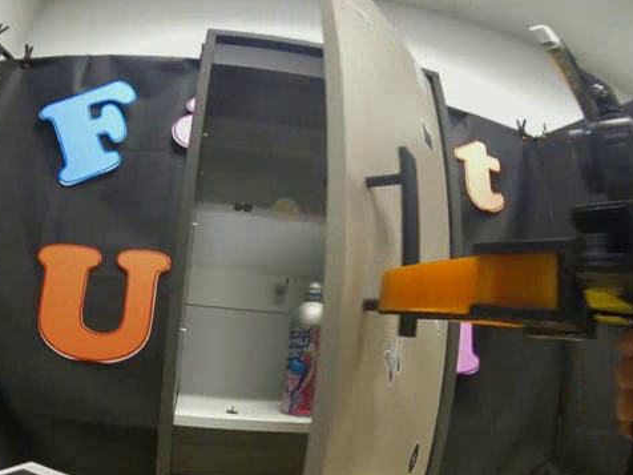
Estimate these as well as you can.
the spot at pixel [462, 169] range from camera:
117.5 centimetres
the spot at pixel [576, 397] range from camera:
98.2 centimetres
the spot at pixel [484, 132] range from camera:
124.4 centimetres
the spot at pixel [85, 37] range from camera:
120.1 centimetres
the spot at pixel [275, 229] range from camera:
79.0 centimetres
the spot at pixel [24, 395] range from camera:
70.4 centimetres
